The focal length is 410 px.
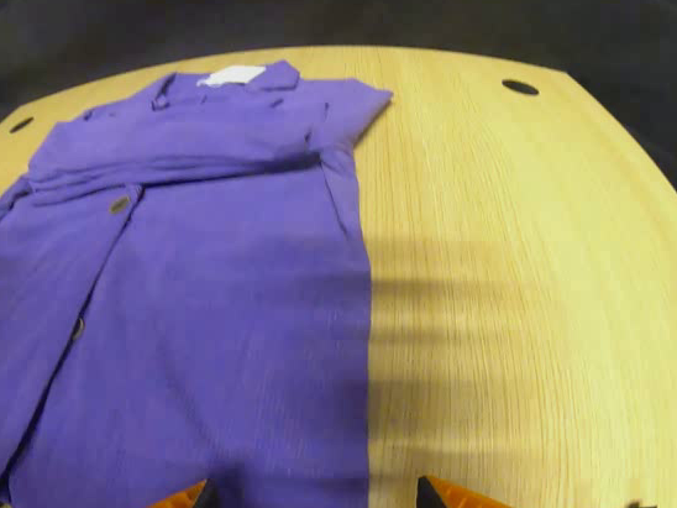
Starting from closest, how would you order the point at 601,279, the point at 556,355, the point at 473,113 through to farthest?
the point at 556,355
the point at 601,279
the point at 473,113

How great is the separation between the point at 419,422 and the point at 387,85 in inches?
17.11

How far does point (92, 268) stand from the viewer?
0.248 m

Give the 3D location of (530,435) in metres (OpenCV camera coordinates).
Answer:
(0.102, 0.099, 0.166)

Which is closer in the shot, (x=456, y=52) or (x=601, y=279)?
(x=601, y=279)

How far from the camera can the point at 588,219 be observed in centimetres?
28.0

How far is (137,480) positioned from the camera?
0.496ft

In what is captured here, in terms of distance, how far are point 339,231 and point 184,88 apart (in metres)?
0.389

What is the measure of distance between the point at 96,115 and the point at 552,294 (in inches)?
22.81

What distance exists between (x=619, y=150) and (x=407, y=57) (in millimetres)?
339

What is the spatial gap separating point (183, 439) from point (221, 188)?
213 mm

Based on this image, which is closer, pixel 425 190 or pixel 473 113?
pixel 425 190

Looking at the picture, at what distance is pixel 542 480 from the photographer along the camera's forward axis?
0.148 meters

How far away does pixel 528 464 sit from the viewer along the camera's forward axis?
15.5 cm

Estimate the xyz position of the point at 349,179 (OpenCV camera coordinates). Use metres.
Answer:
(0.009, -0.064, 0.296)

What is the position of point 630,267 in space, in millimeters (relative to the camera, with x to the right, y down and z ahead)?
(225, -1, 246)

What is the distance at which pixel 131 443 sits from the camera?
166mm

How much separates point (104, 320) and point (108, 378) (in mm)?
47

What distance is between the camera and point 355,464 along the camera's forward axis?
0.160 m

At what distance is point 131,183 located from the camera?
30.6 cm

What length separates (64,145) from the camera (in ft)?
1.251

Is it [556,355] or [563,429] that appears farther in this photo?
[556,355]

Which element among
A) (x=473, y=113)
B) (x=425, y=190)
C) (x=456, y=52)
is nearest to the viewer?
(x=425, y=190)
